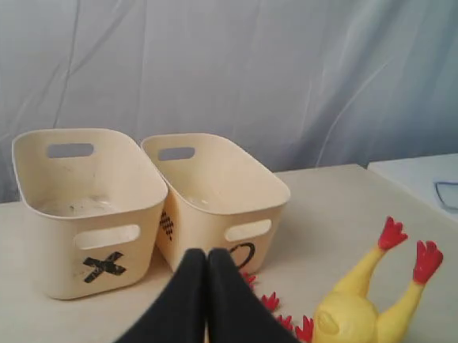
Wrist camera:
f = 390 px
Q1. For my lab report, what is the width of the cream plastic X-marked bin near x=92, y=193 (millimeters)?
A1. ~167 millimeters

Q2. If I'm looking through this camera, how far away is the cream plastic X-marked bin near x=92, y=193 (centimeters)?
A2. ~69.9 centimeters

